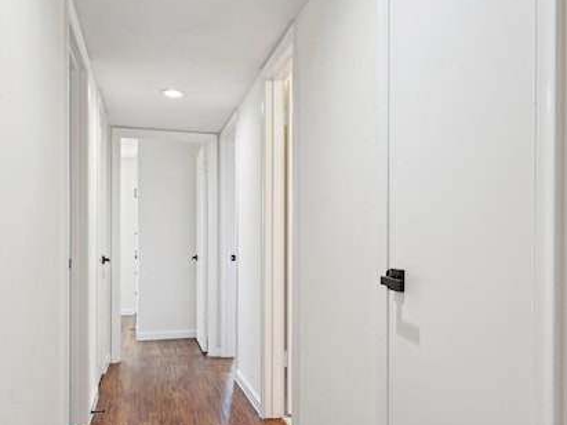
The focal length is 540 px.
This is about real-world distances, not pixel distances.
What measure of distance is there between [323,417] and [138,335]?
13.9ft

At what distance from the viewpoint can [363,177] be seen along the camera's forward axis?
1.91 metres

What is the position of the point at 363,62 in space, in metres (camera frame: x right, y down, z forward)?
(0.28, -0.52, 1.92)

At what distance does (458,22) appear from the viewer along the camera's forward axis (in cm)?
134

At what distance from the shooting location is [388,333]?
1679 mm

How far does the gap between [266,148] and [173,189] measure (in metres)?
3.10

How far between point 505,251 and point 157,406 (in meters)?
3.07

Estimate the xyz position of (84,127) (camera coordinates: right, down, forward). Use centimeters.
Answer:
(-112, -48, 317)

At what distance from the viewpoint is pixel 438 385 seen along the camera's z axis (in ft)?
4.59

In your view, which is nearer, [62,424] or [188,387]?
[62,424]

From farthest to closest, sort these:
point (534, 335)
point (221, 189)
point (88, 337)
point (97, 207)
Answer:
point (221, 189) → point (97, 207) → point (88, 337) → point (534, 335)

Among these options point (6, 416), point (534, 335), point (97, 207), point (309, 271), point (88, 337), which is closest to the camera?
point (534, 335)

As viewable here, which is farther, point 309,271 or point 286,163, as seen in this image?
point 286,163

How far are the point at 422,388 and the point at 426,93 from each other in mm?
816

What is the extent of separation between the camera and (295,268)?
106 inches

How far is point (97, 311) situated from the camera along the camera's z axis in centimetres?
400

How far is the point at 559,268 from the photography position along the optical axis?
0.95 meters

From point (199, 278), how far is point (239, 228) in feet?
5.60

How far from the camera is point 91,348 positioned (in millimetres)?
3547

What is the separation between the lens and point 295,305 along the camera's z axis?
8.77 ft

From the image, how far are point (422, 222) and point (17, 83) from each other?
1.18 m

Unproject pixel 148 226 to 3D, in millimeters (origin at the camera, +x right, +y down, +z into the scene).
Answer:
(-1518, 170, 6197)

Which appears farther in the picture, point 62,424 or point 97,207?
point 97,207
